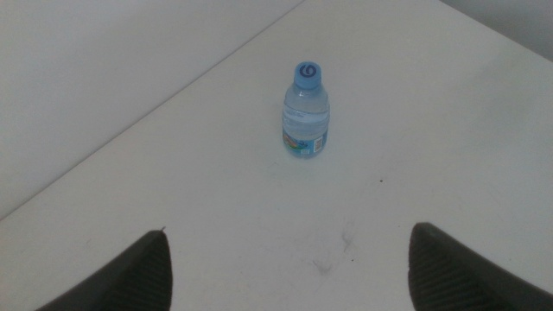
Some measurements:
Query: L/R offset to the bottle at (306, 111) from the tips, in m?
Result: 0.034 metres to the right
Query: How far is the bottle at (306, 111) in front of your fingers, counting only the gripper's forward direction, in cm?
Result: 37.4 centimetres
